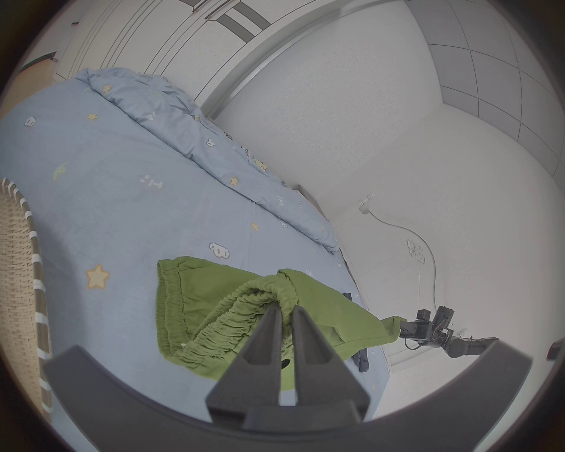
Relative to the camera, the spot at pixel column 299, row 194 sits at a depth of 97.0 centimetres.
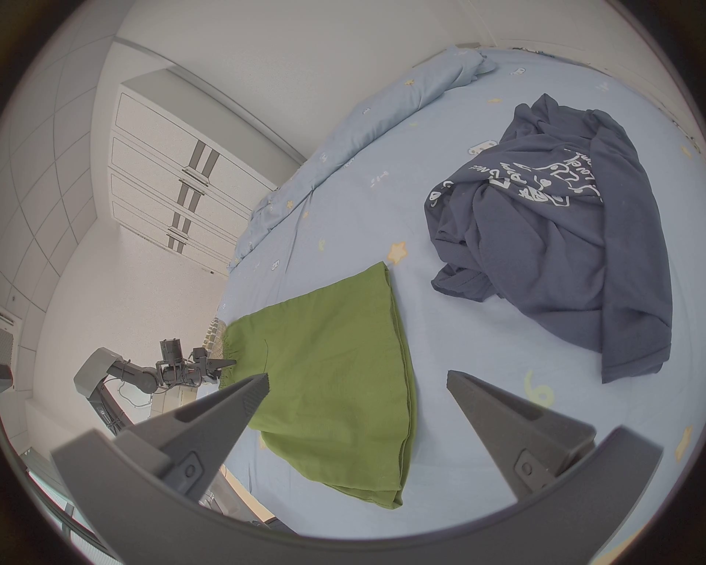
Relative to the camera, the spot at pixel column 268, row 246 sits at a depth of 74.4 centimetres.
